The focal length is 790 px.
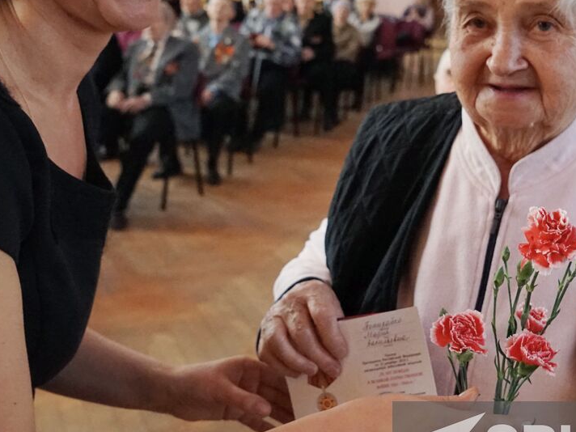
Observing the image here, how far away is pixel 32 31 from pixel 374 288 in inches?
27.4

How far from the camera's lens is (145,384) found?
51.3 inches

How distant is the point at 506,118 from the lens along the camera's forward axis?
1.23 meters

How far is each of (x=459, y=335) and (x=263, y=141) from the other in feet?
24.0

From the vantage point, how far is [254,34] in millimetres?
8101

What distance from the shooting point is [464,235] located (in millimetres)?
1302

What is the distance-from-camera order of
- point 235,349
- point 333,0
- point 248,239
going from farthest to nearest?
point 333,0 → point 248,239 → point 235,349

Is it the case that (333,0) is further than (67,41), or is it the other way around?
(333,0)

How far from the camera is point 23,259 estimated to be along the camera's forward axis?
0.88m

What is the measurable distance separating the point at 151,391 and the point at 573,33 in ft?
2.85

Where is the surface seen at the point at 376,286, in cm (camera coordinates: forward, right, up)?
(136, 15, -12)

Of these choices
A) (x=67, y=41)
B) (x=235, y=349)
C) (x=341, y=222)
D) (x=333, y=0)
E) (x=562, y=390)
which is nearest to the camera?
(x=67, y=41)

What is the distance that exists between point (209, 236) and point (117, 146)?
1798mm

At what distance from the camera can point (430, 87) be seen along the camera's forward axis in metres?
11.6

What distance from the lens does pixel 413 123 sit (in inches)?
58.0

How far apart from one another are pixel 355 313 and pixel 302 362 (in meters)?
0.25

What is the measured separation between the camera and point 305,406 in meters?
1.24

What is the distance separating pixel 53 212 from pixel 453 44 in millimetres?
691

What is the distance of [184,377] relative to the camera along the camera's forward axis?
4.29ft

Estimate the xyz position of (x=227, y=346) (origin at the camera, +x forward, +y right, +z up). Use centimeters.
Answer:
(383, -28, -61)

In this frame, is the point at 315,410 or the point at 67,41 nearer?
the point at 67,41

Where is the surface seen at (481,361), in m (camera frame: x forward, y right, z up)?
(1.23, 0.30, -0.23)

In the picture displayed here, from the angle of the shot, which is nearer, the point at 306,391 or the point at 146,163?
the point at 306,391
